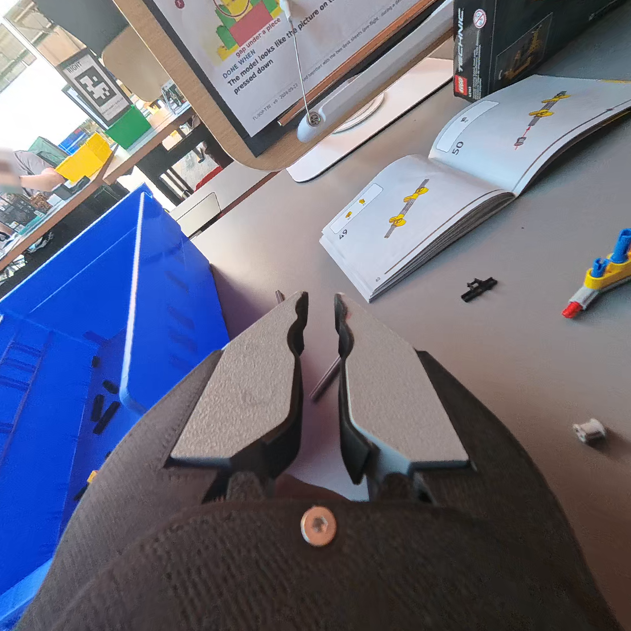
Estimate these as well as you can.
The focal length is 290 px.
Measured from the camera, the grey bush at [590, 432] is 0.112 m away.
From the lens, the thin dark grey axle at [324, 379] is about 0.188 m away.
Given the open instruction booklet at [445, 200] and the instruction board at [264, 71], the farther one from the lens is the instruction board.
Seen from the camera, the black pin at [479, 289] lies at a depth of 0.172 m.
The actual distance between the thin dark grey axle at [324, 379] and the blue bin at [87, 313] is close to 0.320 m.
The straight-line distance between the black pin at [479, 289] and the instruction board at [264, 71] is 0.252 m.
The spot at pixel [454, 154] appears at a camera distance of 0.239 m.
